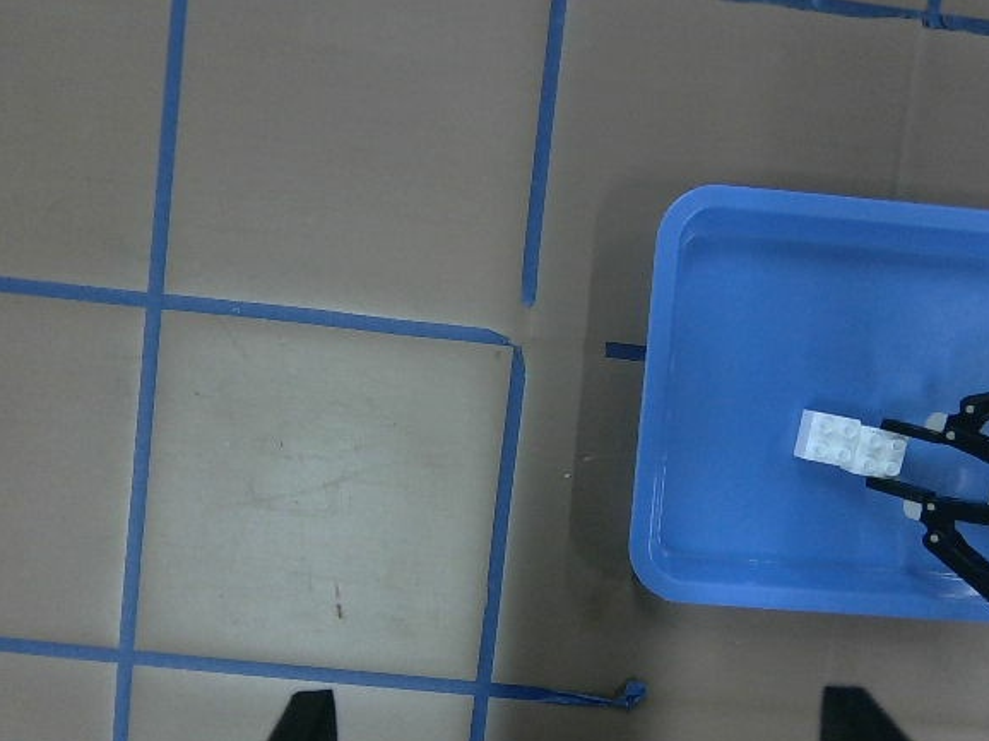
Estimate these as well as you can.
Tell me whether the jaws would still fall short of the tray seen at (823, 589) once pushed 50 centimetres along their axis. no
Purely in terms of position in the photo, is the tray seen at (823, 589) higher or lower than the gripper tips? higher
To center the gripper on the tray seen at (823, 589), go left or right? right
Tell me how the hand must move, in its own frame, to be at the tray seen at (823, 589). right 18.3 centimetres, down 9.9 centimetres, forward 35.3 centimetres
